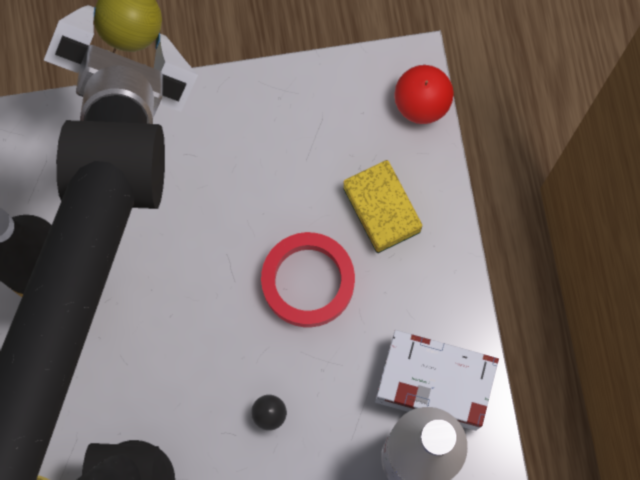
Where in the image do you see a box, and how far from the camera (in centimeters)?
(437, 378), 130.3 centimeters

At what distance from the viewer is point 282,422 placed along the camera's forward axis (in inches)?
52.31

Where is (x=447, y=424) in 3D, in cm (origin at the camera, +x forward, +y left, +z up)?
(105.3, -11.2, -16.1)

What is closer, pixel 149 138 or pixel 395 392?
pixel 149 138

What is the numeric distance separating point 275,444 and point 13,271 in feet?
1.184

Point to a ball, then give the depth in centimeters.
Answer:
(268, 412), 131.7 centimeters

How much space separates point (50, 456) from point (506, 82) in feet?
4.438

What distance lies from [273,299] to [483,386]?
254mm

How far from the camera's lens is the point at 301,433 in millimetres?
1351

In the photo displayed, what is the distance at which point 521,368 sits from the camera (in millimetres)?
2249

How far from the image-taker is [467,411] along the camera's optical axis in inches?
50.95

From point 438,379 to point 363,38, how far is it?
123.7 cm

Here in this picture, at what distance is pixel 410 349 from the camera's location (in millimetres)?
1310

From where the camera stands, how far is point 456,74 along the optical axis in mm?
2388

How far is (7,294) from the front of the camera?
1391 mm

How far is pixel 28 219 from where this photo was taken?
1.196 metres

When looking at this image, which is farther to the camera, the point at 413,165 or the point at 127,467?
the point at 413,165

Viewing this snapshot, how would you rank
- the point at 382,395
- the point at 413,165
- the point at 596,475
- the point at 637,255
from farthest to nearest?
the point at 596,475, the point at 637,255, the point at 413,165, the point at 382,395

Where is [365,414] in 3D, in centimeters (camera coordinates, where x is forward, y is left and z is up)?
(135.5, -5.1, -19.6)
